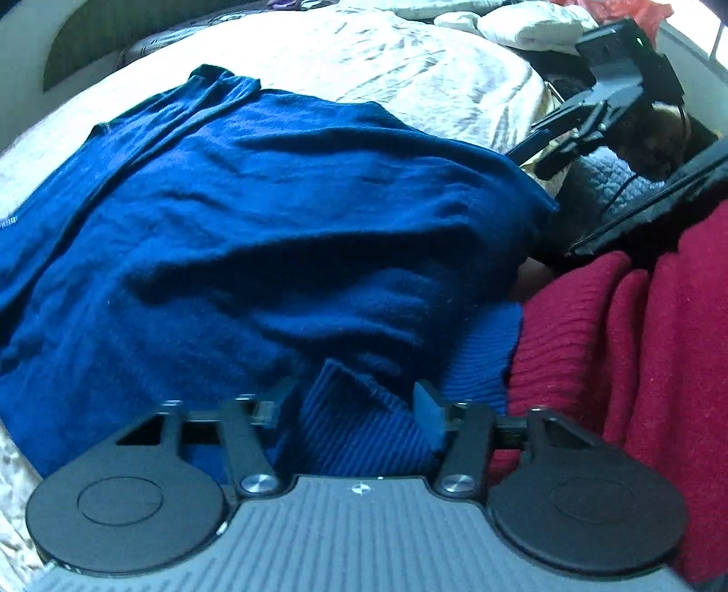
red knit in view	yes
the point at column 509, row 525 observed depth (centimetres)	4.6
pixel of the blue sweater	column 272, row 218
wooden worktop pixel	no wooden worktop in view
